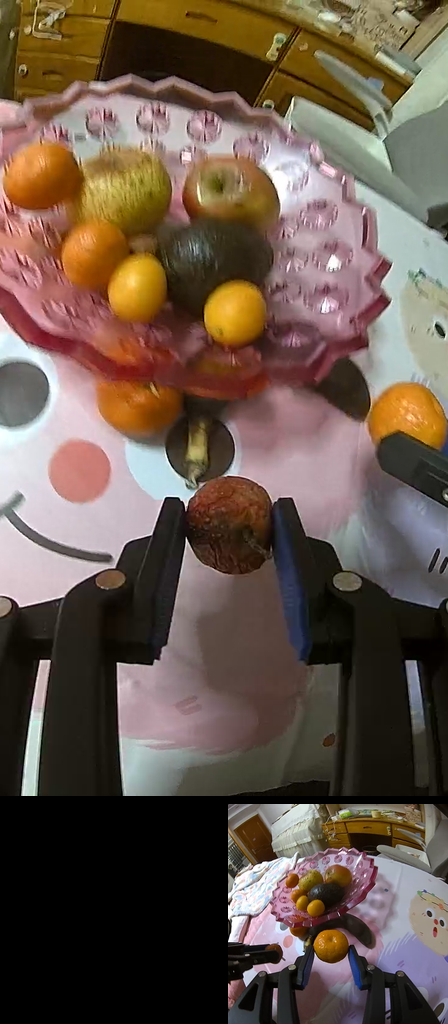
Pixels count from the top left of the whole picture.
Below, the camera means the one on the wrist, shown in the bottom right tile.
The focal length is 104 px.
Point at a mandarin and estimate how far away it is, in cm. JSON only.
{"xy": [330, 945], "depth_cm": 10.6}
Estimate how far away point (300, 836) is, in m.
1.077
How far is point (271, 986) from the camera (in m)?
0.063
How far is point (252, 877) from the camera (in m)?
0.909
